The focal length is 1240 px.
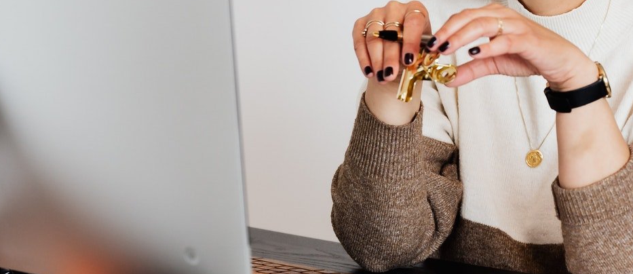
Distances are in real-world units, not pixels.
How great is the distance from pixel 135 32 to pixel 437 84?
811mm

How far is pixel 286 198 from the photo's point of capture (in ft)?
9.94

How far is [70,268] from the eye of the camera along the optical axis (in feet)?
3.62

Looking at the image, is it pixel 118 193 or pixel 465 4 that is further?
pixel 465 4

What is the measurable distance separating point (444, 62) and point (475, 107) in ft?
0.34

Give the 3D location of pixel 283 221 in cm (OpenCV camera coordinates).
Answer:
(-8, 20, 304)

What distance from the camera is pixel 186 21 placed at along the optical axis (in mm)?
920

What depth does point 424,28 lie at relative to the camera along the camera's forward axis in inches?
52.8

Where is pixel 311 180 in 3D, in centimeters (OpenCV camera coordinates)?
(-1, 11, 306)

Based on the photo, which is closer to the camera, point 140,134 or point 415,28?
point 140,134

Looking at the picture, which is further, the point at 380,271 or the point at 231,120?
the point at 380,271

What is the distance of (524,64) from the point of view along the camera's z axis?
135 centimetres

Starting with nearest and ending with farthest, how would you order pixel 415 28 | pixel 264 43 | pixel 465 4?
pixel 415 28 < pixel 465 4 < pixel 264 43

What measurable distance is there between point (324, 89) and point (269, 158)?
21 cm

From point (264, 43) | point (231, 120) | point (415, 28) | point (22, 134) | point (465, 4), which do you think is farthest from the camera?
point (264, 43)

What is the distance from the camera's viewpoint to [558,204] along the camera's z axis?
53.4 inches

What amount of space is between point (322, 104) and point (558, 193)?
169 cm

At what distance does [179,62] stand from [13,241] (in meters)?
0.30

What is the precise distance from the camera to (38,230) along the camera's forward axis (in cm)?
111

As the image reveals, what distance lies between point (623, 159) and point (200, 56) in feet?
1.99

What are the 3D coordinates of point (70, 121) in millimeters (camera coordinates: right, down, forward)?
(-201, -13, 1037)

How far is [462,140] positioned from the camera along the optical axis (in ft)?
5.48

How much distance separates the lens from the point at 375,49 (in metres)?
1.36
